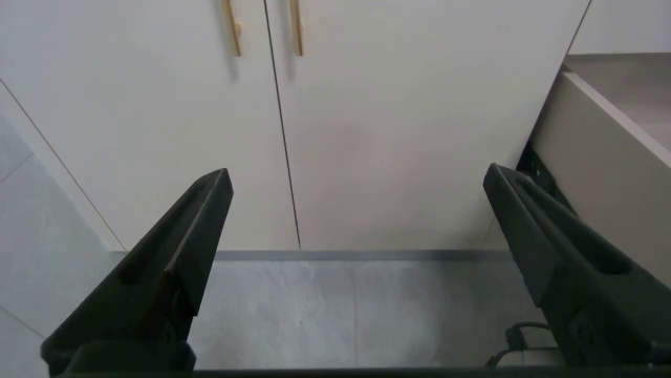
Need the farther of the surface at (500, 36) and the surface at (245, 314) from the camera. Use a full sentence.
Comparing how far the surface at (500, 36) and the surface at (245, 314) are from the camera, the farther is the surface at (245, 314).
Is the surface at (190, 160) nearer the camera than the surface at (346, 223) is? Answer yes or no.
Yes.
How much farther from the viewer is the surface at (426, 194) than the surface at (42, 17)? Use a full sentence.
With the surface at (42, 17) set to zero depth, the surface at (426, 194) sits at 21.4 centimetres.
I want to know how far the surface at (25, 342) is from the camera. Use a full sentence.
Relative to the camera, the surface at (25, 342) sits at a depth of 55.0 centimetres.
